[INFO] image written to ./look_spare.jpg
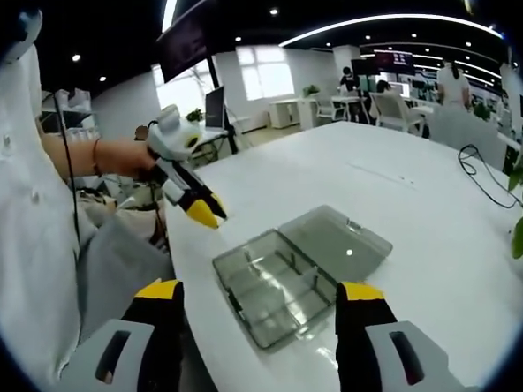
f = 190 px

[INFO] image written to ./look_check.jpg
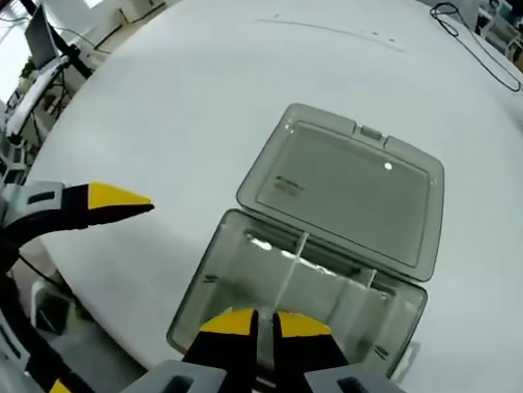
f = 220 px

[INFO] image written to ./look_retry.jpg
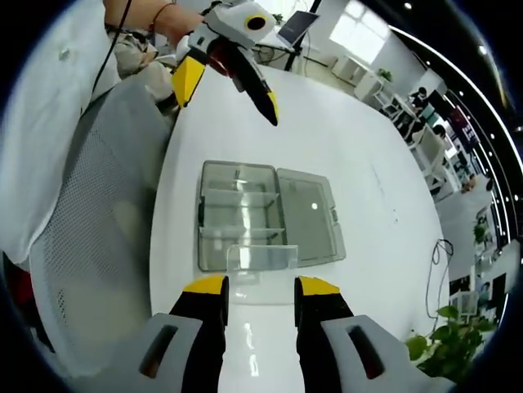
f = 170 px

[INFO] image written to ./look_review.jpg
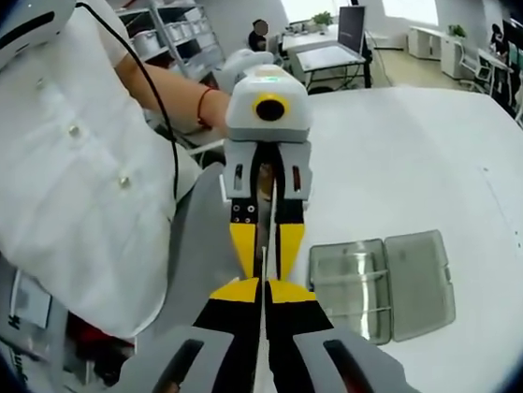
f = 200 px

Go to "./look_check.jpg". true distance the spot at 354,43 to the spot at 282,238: 1.1 feet.
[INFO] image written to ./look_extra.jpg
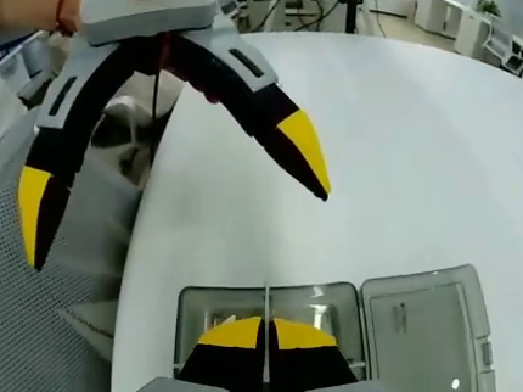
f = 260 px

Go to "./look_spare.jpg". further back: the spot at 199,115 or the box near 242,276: The spot at 199,115.
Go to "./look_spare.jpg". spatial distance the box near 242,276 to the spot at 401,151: 2.4 feet.
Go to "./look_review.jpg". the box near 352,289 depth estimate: 0.9 feet.
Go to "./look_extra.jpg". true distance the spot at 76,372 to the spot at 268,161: 1.0 feet.
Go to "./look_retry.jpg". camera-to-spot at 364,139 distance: 1.8 feet.
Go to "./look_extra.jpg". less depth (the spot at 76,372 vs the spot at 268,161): The spot at 76,372.
